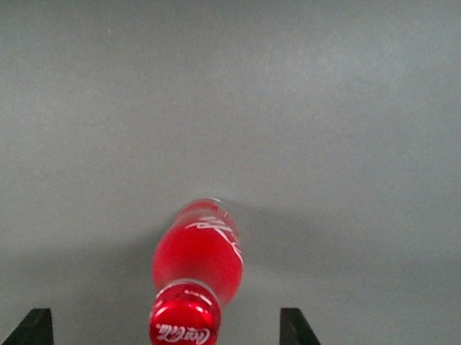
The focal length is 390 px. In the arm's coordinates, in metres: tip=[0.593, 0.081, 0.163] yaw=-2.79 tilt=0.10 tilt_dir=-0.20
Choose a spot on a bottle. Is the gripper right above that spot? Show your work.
Bottle: pixel (198, 268)
Going straight down, the gripper lands at: (162, 315)
Gap right in the image ≈ 0.013 m
Gap up in the image ≈ 0.013 m
Image right, in the arm's axes = (cos(yaw), sin(yaw)) = (cos(-2.79), sin(-2.79)) = (-0.939, -0.344)
Image up, in the arm's axes = (-sin(yaw), cos(yaw)) = (0.344, -0.939)
Move = gap right × image right + gap up × image up = 0.013 × (-0.939, -0.344) + 0.013 × (0.344, -0.939) = (-0.008, -0.017) m
Goal = tip + move = (0.593, 0.081) + (-0.008, -0.017) = (0.585, 0.064) m
Distance to move = √((-0.008)² + (-0.017)²) = 0.019 m
Lined up (within 0.02 m)? 0.019 < 0.02, so yes
